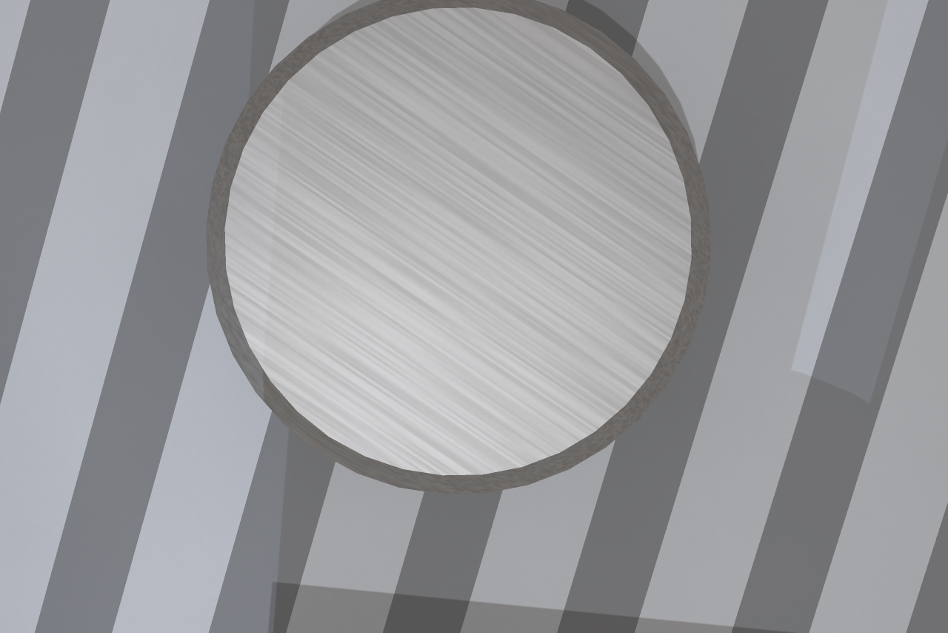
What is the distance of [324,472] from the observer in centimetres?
23.5

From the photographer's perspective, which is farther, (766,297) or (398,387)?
(766,297)

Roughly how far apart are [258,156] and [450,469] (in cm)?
6.1

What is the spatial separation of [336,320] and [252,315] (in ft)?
0.04

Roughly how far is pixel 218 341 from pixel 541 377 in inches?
2.78

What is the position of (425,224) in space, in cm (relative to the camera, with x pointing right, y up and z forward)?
(-0.8, 1.5, 19.8)

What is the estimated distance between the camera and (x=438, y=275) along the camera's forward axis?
198 mm

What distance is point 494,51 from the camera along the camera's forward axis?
7.71 inches

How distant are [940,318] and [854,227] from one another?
0.03 metres

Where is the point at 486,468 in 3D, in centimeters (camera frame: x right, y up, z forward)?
(0.2, -2.5, 20.0)

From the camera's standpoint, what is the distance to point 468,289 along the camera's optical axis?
0.650 feet

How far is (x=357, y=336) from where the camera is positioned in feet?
0.65

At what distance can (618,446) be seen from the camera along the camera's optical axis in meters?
0.23

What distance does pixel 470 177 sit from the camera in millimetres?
197

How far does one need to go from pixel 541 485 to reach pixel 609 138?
7.4cm

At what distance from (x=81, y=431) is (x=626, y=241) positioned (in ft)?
0.38

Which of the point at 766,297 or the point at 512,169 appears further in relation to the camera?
the point at 766,297

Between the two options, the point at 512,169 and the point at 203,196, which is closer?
the point at 512,169

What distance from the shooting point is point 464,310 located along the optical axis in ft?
0.65

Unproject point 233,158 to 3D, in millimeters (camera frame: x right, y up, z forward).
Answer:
(-40, 26, 198)

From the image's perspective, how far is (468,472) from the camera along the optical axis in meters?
0.20
